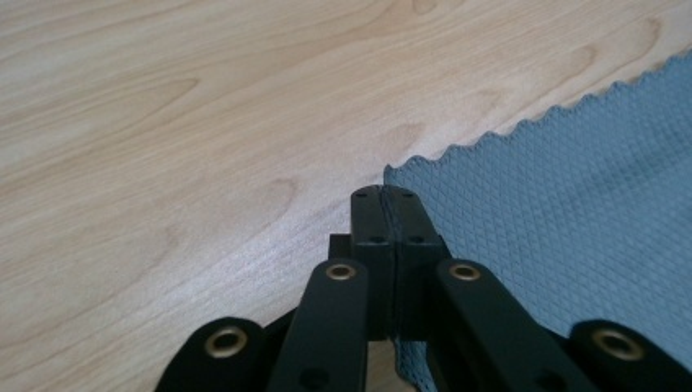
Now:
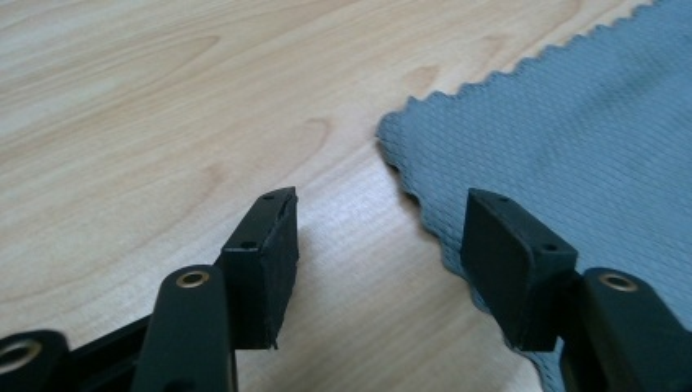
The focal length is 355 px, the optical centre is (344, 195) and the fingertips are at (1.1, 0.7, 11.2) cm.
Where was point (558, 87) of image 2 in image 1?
[556, 160]
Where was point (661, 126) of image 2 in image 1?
[671, 218]
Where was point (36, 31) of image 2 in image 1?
[26, 67]
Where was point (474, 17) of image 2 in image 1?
[472, 66]
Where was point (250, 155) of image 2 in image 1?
[210, 217]
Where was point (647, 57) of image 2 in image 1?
[665, 128]
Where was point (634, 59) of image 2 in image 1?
[649, 129]
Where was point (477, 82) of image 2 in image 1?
[466, 145]
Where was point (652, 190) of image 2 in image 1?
[651, 297]
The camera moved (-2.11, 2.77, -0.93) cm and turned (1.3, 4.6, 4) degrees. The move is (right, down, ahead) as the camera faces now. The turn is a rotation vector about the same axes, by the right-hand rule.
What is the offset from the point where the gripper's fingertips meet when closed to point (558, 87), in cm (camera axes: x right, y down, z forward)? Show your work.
Same point in image 1: (556, 160)
Lens distortion: small
With the camera's turn undone = (556, 160) rotated by (-1.3, -4.6, -4) degrees = (516, 156)
Shift in y = 156 - 87 = 69 px
Pixels from centre = 156 - 195 = -39 px
Depth = (focal length * move down - pixels from centre * move ahead) / shift = (355 * 2.77 - (-39) * (-0.93)) / 69 = (983.35 - 36.27) / 69 = 947.08 / 69 = 13.7 cm
Right of the camera = (x - centre x) * depth / focal length = (558 - 344) * 13.7 / 355 = 8.3 cm
Down from the camera = (y - centre y) * depth / focal length = (87 - 195) * 13.7 / 355 = -4.2 cm
Offset = (right, down, depth) - fingertips = (8.3, -4.2, 13.7) - (1.1, 0.7, 11.2) = (7.2, -4.9, 2.5) cm
Between the fingers? no
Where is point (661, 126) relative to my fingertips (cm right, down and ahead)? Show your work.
Same point in image 1: (671, 218)
Lens distortion: small
With the camera's turn undone = (671, 218) rotated by (-1.3, -4.6, -4) degrees = (623, 204)
Shift in y = 204 - 126 = 78 px
Pixels from centre = 204 - 195 = 9 px
Depth = (focal length * move down - pixels from centre * move ahead) / shift = (355 * 2.77 - 9 * (-0.93)) / 78 = (983.35 - (-8.37)) / 78 = 991.72 / 78 = 12.7 cm
Right of the camera: about 11.5 cm
Down from the camera: about -2.5 cm
Offset = (right, down, depth) - fingertips = (11.5, -2.5, 12.7) - (1.1, 0.7, 11.2) = (10.4, -3.2, 1.5) cm
Between the fingers? no
